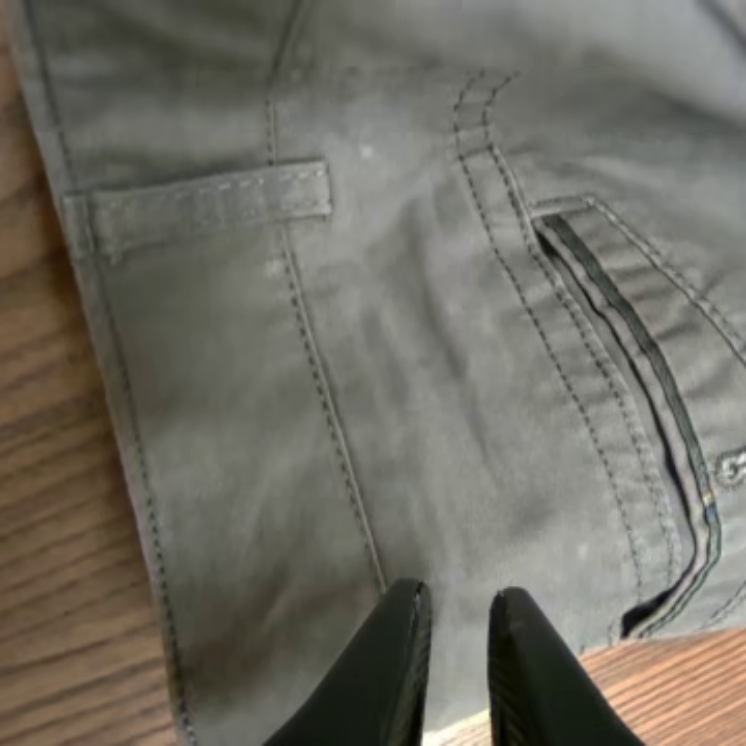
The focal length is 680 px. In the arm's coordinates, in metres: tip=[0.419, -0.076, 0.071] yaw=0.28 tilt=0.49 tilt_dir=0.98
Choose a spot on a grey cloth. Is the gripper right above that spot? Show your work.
Grey cloth: pixel (601, 297)
Going straight down, the gripper lands at: (367, 497)
Offset right in the picture ~ 0.066 m
Offset up in the picture ~ 0.041 m
Picture right, in the arm's axes = (cos(yaw), sin(yaw)) = (cos(0.28), sin(0.28)) = (0.961, 0.276)
Picture up, in the arm's axes = (-sin(yaw), cos(yaw)) = (-0.276, 0.961)
Move = offset right * picture right + offset up * picture up = 0.066 * (0.961, 0.276) + 0.041 * (-0.276, 0.961) = (0.052, 0.058) m
Goal = tip + move = (0.419, -0.076) + (0.052, 0.058) = (0.471, -0.018) m
Distance to move = sqrt(0.052**2 + 0.058**2) = 0.078 m
Lined up (within 0.02 m)? 0.078 >= 0.02, so no
